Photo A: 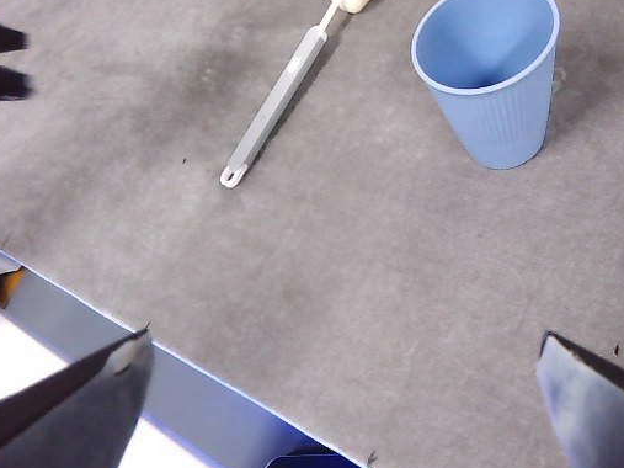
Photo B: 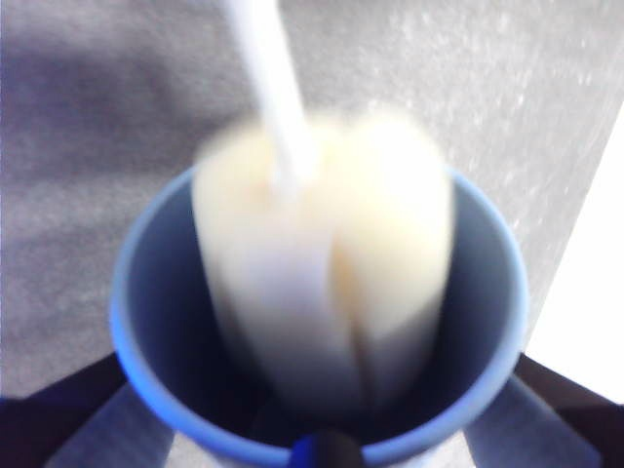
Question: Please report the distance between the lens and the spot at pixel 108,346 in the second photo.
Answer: The spot at pixel 108,346 in the second photo sits about 15.9cm away.

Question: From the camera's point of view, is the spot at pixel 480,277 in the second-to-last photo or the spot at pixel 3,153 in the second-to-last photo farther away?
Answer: My answer is the spot at pixel 3,153 in the second-to-last photo.

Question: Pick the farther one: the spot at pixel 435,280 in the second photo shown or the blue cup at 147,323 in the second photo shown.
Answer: The spot at pixel 435,280 in the second photo shown is the farther one.

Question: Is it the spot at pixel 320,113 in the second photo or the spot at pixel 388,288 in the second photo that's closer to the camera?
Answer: The spot at pixel 388,288 in the second photo sits closer.

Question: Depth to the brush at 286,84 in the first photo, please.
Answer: Estimated at 49.6cm.

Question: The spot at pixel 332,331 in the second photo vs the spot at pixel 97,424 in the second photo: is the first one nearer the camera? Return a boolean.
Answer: false

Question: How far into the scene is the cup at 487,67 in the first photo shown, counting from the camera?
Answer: Somewhere near 37.8cm.

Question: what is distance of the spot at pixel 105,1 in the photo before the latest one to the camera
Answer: Its depth is about 70.2cm.

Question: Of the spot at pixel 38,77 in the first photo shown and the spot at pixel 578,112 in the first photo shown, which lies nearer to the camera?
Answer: The spot at pixel 578,112 in the first photo shown is in front.

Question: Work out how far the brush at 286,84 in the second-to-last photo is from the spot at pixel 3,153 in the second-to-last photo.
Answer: 36.6cm or so.

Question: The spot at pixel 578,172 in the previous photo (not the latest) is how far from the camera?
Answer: 36.5cm from the camera.

